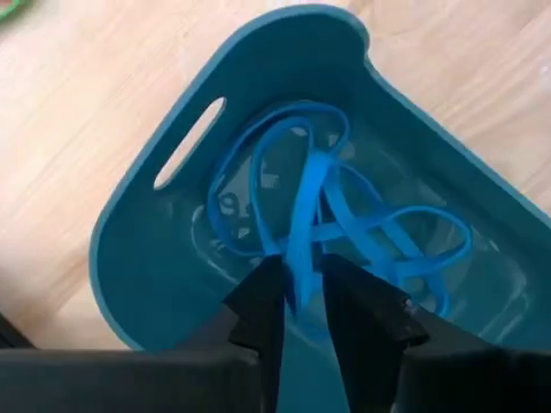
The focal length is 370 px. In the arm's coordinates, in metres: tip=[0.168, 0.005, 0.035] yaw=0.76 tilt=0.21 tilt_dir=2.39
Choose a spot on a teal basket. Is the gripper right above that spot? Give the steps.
Teal basket: at (540, 294)
Going straight down, the gripper lands at: (292, 243)
Error right in the picture ≈ 0.096 m
Error up in the picture ≈ -0.018 m
Picture right, in the arm's axes = (cos(yaw), sin(yaw)) = (cos(0.76), sin(0.76)) = (0.725, 0.689)
Picture up, in the arm's axes = (-sin(yaw), cos(yaw)) = (-0.689, 0.725)
Move = error right * picture right + error up * picture up = 0.096 * (0.725, 0.689) + (-0.018) * (-0.689, 0.725) = (0.082, 0.053) m
Target = tip + move = (0.168, 0.005) + (0.082, 0.053) = (0.250, 0.058) m
Length of the move = sqrt(0.082^2 + 0.053^2) = 0.098 m
Lined up (within 0.02 m)? 0.098 >= 0.02, so no
